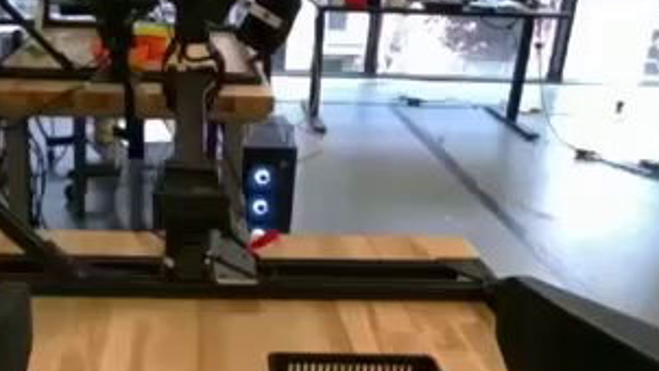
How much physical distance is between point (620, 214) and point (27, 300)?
12.388 ft

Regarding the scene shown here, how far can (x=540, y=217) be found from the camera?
3.439m

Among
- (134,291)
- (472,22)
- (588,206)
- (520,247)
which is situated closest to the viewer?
(134,291)

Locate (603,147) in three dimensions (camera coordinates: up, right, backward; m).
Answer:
(0.218, 1.552, -4.416)

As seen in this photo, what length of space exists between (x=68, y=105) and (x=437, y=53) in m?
3.335

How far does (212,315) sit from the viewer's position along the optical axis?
2.610ft

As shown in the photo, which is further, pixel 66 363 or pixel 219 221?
pixel 219 221

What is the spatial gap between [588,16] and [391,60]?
127.5 centimetres

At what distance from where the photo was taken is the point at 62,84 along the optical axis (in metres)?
1.646

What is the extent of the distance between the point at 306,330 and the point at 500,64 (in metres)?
4.239

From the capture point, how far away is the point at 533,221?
3.372m

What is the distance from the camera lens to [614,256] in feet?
10.268

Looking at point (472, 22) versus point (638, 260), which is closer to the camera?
point (638, 260)

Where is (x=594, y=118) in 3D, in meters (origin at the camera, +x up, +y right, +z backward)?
(0.410, 1.610, -4.729)

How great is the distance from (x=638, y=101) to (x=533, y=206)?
1758mm

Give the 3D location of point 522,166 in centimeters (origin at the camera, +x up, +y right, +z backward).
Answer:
(10.0, 102.9, -411.1)

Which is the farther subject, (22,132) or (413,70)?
(413,70)

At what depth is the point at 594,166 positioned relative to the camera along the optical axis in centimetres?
427.1

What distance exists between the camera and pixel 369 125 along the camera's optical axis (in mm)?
4542

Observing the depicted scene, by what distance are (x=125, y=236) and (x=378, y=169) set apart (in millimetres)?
2946

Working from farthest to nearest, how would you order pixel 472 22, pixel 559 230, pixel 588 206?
pixel 472 22 → pixel 588 206 → pixel 559 230

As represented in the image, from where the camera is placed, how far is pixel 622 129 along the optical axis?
4.618m

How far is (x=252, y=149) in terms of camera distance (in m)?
2.509
